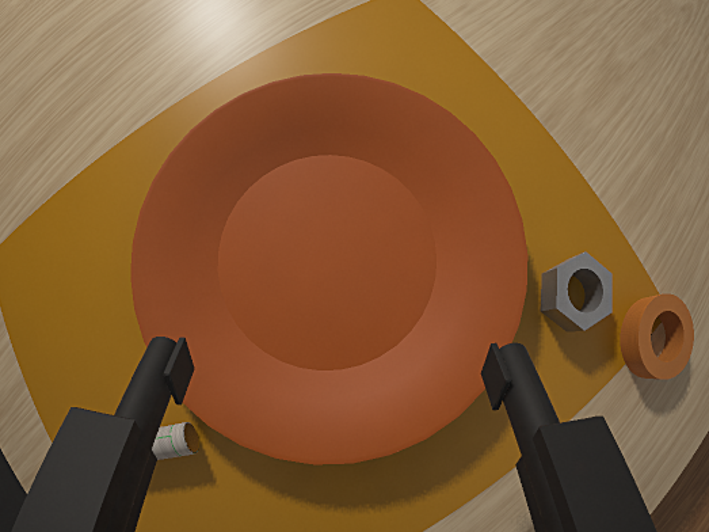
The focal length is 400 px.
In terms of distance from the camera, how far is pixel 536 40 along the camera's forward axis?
251mm

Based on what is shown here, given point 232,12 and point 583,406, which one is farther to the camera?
point 232,12

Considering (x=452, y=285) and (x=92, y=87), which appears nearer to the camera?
(x=452, y=285)

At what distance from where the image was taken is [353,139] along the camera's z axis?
22.4 cm

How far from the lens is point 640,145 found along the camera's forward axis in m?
0.235

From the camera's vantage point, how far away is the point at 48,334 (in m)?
0.209

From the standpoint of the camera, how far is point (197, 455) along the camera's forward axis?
198 millimetres

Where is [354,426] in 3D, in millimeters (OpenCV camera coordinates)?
(0, 80, 187)

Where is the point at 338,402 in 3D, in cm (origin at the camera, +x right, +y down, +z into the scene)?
(-0.8, 7.0, 19.5)

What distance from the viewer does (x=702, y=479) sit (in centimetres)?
32.4

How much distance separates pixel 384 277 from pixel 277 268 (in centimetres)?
5.8

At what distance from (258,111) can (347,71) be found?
2.77 inches

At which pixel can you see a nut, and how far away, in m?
[591,287], 0.207 m

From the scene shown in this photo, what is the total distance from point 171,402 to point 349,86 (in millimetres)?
211

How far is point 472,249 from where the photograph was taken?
0.684 feet

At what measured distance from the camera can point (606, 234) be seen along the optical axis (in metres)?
0.222

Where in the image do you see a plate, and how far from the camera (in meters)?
(331, 266), 0.214 meters

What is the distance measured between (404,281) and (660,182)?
0.696ft
